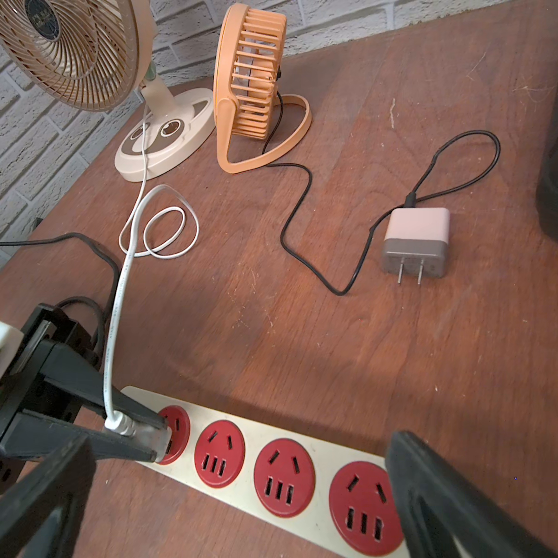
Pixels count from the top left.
Determine the left-right offset of the power strip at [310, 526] from the fingertips. A rough figure will do.
0.03 m right
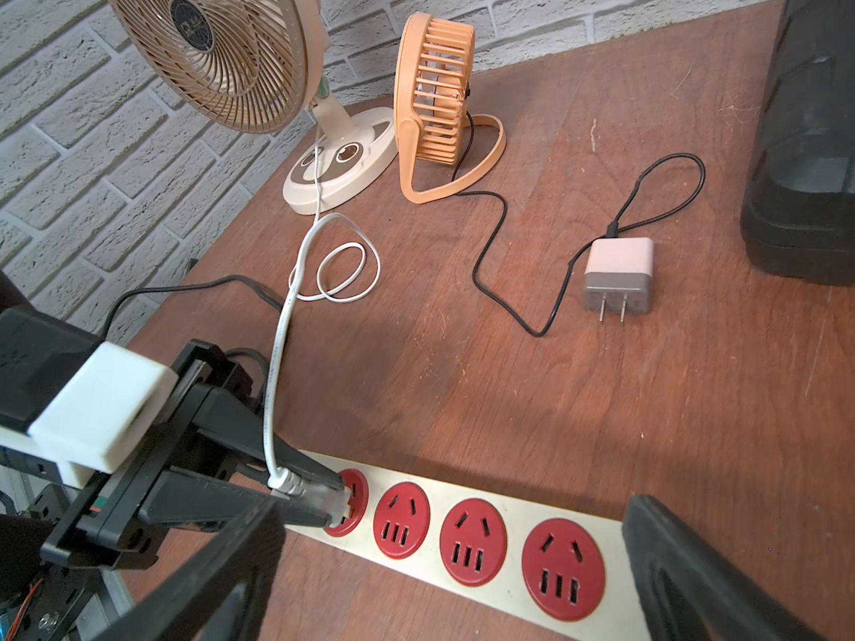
Determine the left-right offset of the power strip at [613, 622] from the fingertips. A rough figure will do.
0.06 m right
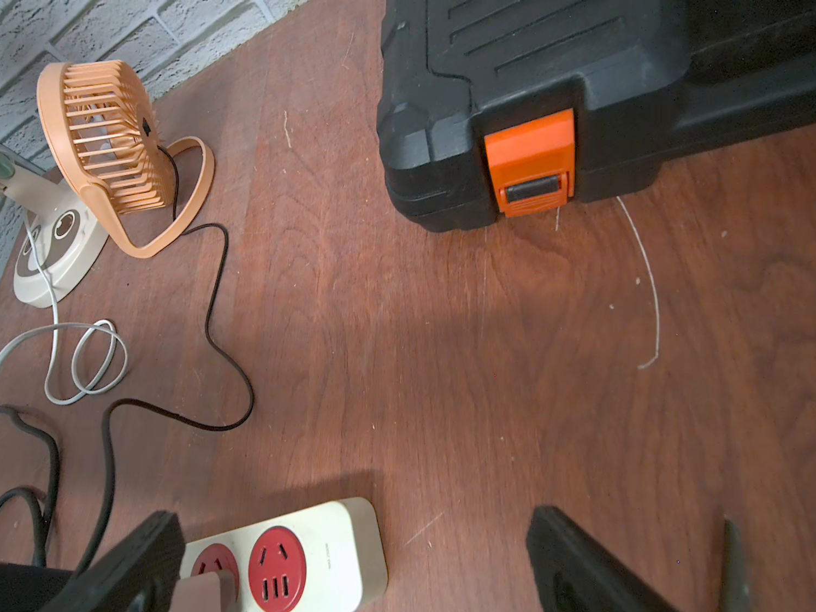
Determine the left-right offset of the black case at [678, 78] from the fingertips. A rough figure will do.
0.12 m right
